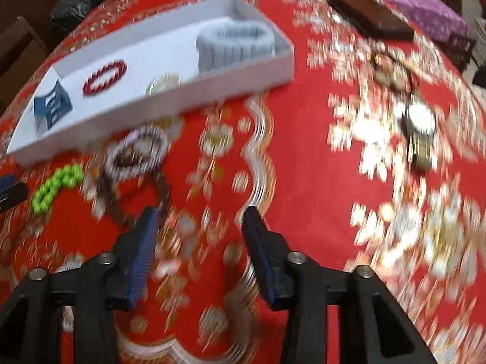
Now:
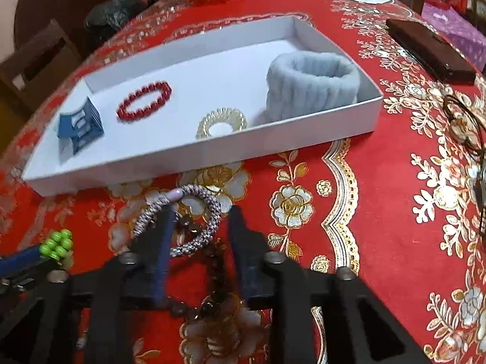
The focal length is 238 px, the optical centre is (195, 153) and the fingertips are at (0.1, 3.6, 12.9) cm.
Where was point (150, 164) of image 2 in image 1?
[108, 123]
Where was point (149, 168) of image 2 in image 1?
[107, 126]
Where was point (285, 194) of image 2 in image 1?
[212, 131]
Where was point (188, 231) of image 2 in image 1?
[138, 167]
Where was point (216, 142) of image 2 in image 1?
[156, 98]
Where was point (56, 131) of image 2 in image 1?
[32, 110]
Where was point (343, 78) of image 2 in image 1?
[257, 40]
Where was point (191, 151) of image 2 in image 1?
[138, 107]
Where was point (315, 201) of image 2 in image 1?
[236, 134]
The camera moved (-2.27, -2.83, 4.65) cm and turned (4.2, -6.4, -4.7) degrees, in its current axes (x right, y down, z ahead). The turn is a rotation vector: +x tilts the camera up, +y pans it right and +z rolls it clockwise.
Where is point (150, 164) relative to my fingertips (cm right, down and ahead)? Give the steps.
In image 1: (108, 123)
Lens distortion: too large to triangulate
Depth ≈ 17.5 cm
Right of the camera = (x - centre x) × depth / focal length = (150 - 195) × 17.5 / 238 = -3.3 cm
Down from the camera = (y - centre y) × depth / focal length = (164 - 153) × 17.5 / 238 = 0.8 cm
From the fingertips = (right, down, depth) - fingertips = (-3.3, 0.8, 17.5) - (0.1, 3.6, 12.9) = (-3.4, -2.8, 4.6) cm
Between the fingers? no
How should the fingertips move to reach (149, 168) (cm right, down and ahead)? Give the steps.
In image 1: (107, 126)
Lens distortion: too large to triangulate
Depth ≈ 17.9 cm
Right of the camera = (x - centre x) × depth / focal length = (149 - 195) × 17.9 / 238 = -3.5 cm
Down from the camera = (y - centre y) × depth / focal length = (168 - 153) × 17.9 / 238 = 1.1 cm
From the fingertips = (right, down, depth) - fingertips = (-3.5, 1.1, 17.9) - (0.1, 3.6, 12.9) = (-3.6, -2.5, 5.0) cm
Between the fingers? no
